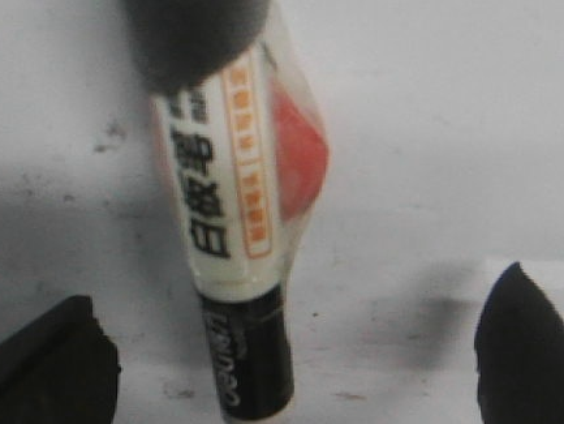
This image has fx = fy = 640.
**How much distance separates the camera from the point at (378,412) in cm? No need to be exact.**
15

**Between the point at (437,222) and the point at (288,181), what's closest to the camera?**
point at (288,181)

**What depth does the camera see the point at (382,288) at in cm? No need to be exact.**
13

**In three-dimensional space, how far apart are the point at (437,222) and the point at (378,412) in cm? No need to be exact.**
5

